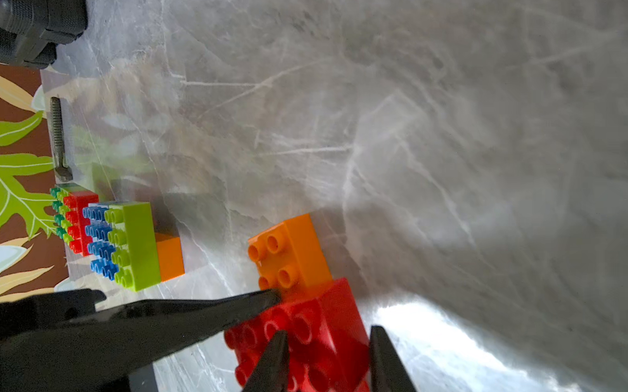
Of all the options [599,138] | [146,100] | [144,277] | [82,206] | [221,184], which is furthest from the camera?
[82,206]

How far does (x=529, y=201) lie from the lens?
8.3cm

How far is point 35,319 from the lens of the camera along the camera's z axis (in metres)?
0.100

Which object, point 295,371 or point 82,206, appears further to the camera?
point 82,206

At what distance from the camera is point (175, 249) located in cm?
23.1

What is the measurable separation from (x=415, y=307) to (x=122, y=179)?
32.6 centimetres

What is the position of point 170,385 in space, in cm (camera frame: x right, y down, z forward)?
(-15.8, 19.6, 29.2)

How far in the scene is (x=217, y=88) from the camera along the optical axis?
17.5 cm

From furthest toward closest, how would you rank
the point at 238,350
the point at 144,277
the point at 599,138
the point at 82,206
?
the point at 82,206 → the point at 144,277 → the point at 238,350 → the point at 599,138

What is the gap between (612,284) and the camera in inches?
2.91

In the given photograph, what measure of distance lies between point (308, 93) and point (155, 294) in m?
0.270

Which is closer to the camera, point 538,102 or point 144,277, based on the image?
point 538,102

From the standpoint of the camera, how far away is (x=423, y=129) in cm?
10.0

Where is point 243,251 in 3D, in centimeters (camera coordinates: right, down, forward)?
(-4.8, 3.5, 18.0)

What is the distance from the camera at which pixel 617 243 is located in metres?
0.072

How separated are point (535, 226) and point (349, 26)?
0.101 metres

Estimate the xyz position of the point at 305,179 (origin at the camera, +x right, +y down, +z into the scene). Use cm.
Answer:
(-0.4, -0.8, 13.9)

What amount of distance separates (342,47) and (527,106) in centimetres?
7.4

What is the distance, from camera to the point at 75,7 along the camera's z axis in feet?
0.947

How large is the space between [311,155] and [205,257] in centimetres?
13.3

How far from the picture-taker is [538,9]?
0.076 metres

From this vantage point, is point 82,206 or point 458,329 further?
point 82,206

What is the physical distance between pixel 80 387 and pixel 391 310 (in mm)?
111
